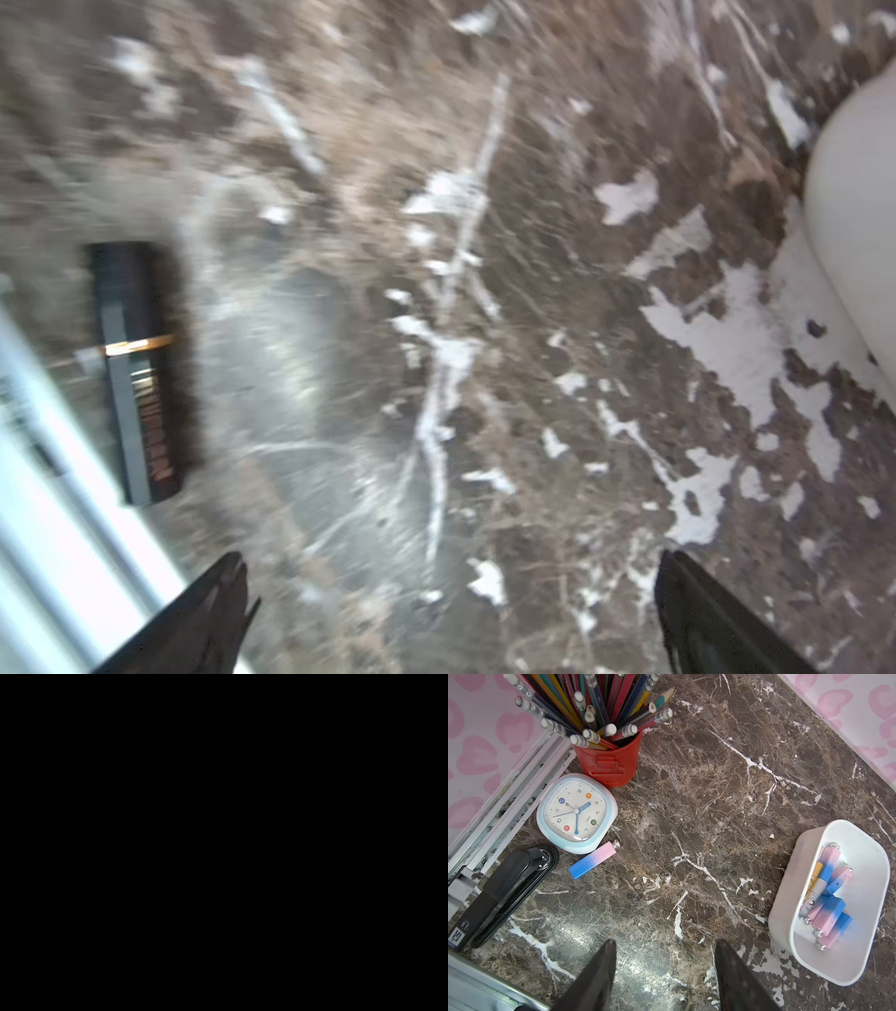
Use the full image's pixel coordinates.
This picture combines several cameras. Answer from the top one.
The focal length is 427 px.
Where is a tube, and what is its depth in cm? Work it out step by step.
Position in the image: (137, 368)
Edge pixels: (121, 242), (161, 499)
Span in pixels = sqrt((161 - 121)^2 + (499 - 242)^2) = 260 px
True span ≈ 8.3 cm
Depth = focal length * true span / span in pixels = 427 * 8.3 / 260 = 13.6 cm
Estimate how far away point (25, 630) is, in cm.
15.3
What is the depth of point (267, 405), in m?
0.15
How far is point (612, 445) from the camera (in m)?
0.17
